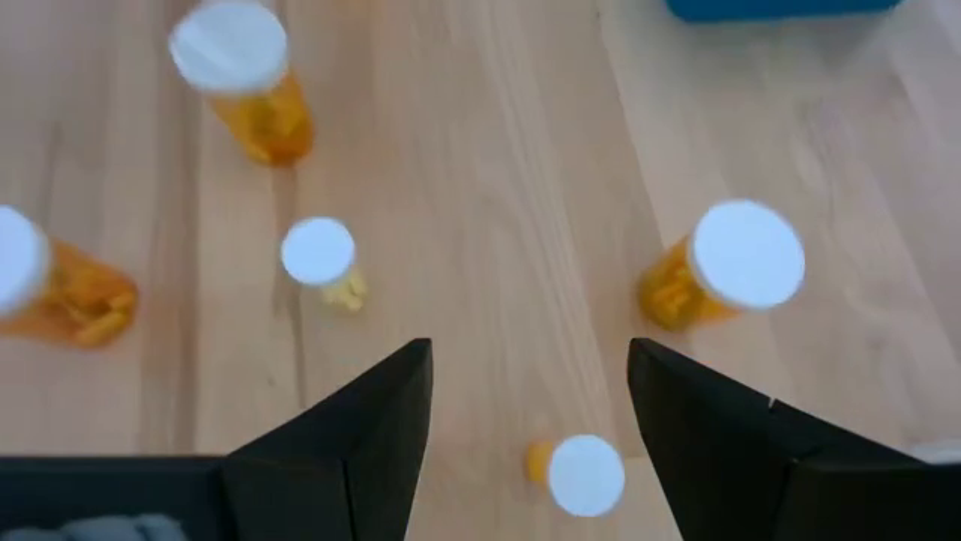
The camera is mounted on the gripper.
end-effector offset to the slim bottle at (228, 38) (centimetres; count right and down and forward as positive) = (-12, -8, +12)
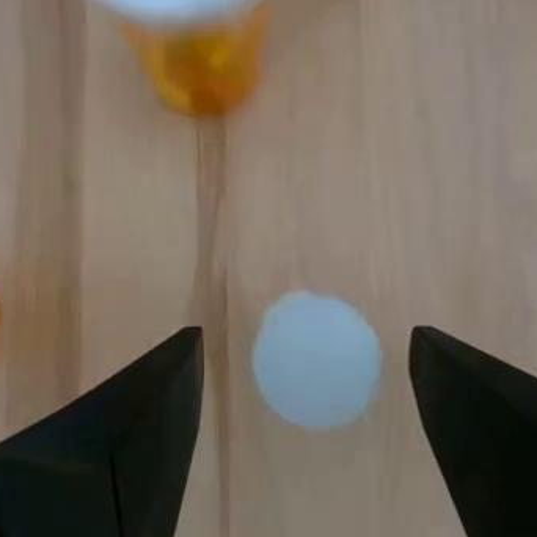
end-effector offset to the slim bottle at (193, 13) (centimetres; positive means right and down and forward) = (-2, -7, +2)
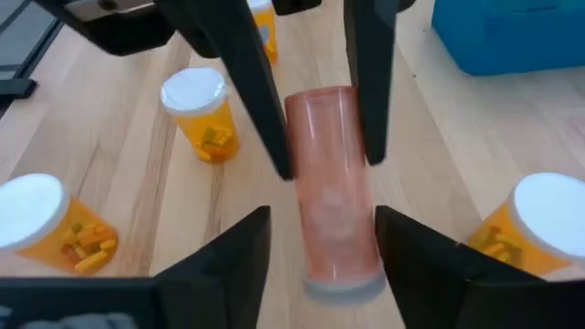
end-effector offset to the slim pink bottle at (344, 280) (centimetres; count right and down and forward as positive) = (+0, +1, -3)
